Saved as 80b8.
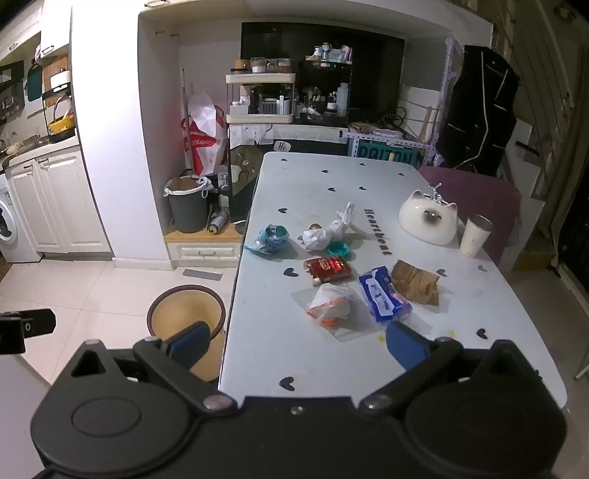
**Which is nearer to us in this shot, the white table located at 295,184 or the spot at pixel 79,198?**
The white table located at 295,184 is closer to the camera.

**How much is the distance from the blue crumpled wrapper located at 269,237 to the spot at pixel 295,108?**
roughly 905 mm

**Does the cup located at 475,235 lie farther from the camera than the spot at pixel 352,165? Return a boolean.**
False

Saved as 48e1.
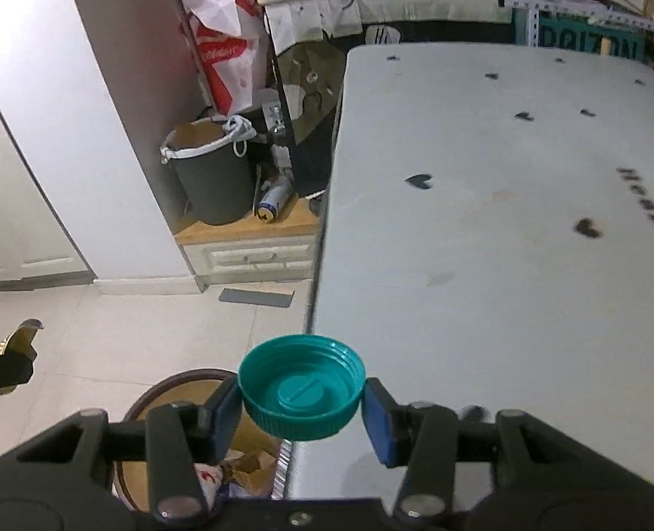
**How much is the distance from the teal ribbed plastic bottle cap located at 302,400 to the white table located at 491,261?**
Best guess: 230 mm.

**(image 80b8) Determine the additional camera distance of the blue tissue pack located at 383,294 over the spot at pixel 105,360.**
By about 392 mm.

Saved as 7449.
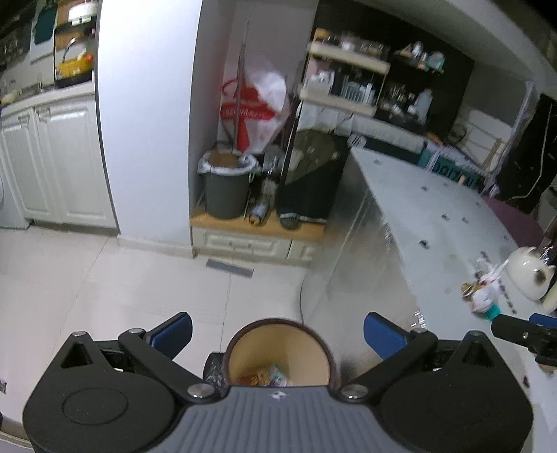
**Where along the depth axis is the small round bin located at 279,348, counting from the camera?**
The depth is 656 mm.

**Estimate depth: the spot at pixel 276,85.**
880 mm.

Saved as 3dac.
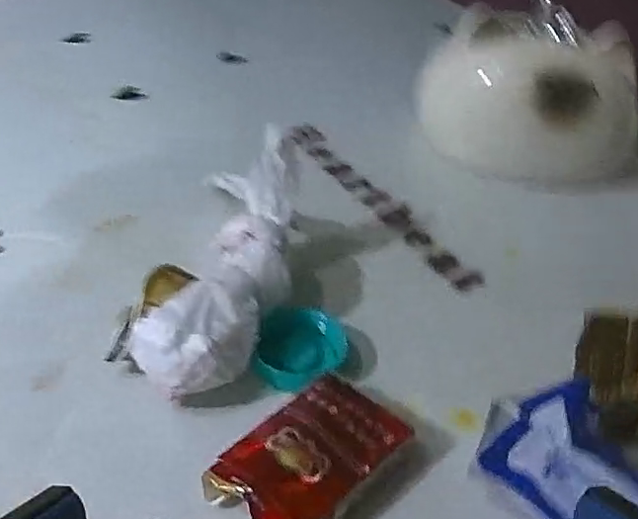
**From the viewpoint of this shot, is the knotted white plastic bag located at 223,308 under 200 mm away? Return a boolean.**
False

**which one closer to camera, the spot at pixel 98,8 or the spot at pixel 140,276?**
The spot at pixel 140,276 is in front.

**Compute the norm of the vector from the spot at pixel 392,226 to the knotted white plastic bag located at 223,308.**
I get 168 mm.

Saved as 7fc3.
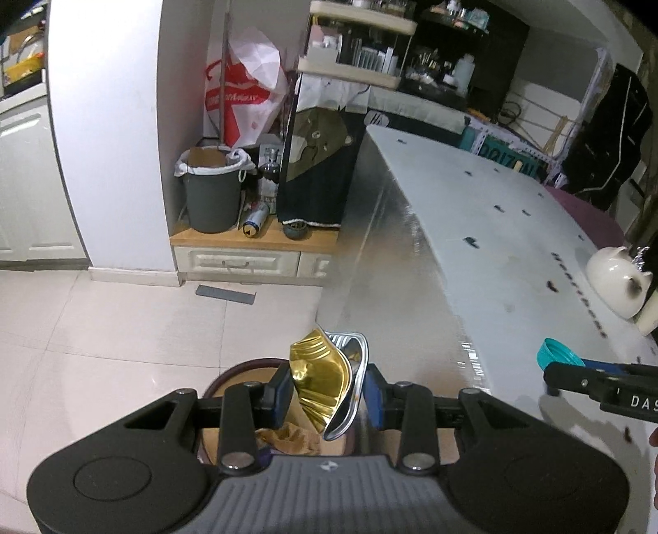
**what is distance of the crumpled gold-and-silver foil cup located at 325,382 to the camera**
142 mm or so.

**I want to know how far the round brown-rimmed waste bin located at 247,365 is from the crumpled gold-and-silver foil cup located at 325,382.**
About 369 mm, straight-line.

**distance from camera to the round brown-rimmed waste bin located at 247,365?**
480 mm, roughly.

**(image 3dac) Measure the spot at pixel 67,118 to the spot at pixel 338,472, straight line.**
~402 mm

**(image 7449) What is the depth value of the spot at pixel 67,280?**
1027 mm from the camera.

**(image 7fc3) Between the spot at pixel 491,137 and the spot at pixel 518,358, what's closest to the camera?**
Going with the spot at pixel 518,358.

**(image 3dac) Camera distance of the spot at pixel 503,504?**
Maybe 316 mm.

